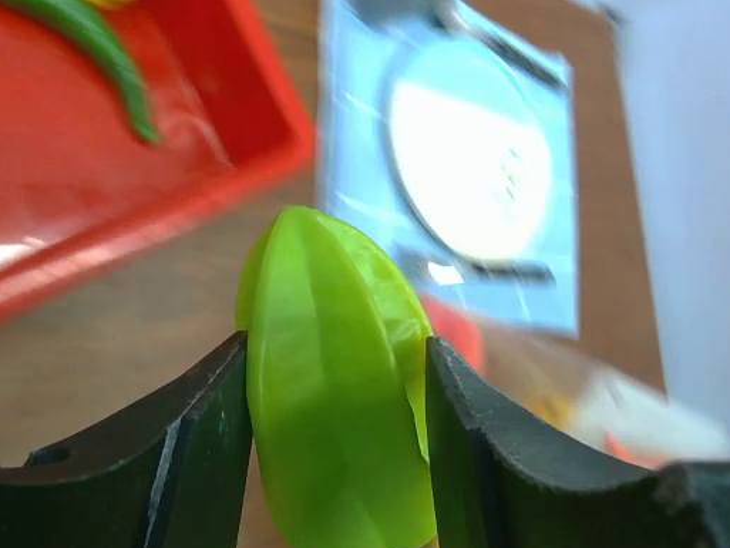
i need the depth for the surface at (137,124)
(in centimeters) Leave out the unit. 31.6
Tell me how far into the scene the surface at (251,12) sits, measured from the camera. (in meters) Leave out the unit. 0.295
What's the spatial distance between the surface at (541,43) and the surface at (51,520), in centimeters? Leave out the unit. 66.1
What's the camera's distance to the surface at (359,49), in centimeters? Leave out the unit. 43.7
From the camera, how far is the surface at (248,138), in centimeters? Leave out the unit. 32.8
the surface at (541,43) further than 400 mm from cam yes
